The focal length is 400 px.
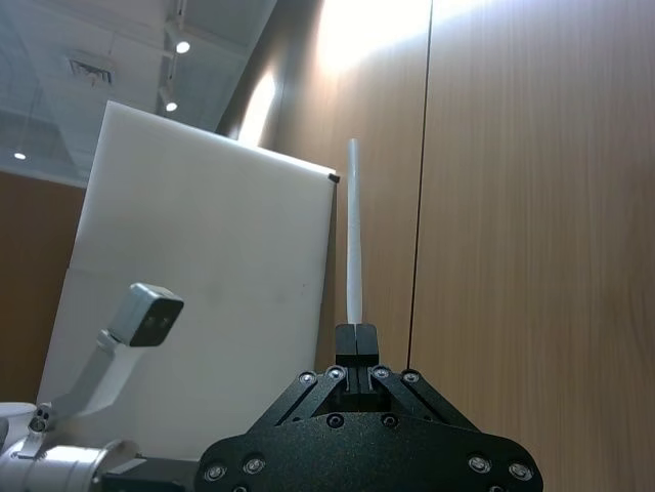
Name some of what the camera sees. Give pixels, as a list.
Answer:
- straw (354, 236)

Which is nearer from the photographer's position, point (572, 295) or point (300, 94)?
point (572, 295)

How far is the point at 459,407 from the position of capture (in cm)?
52.9

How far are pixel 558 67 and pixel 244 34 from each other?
11.632 ft

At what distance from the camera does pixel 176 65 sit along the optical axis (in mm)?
3788

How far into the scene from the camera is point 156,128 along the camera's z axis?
826 mm

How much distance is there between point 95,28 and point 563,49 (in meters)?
3.976

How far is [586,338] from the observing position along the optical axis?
0.395m

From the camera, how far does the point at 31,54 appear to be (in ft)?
11.729

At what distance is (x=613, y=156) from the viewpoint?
1.315 feet

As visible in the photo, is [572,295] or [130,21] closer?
[572,295]

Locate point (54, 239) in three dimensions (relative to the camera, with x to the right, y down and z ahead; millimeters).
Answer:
(-539, -13, 782)

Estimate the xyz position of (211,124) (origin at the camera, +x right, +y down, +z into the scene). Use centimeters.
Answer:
(-136.1, -139.7, 462.2)

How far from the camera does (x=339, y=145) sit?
3.476ft

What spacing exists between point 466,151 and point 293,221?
1.493ft

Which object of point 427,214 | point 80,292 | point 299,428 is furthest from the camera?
point 80,292

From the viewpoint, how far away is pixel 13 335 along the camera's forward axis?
74.6cm

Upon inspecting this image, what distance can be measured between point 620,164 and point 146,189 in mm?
778
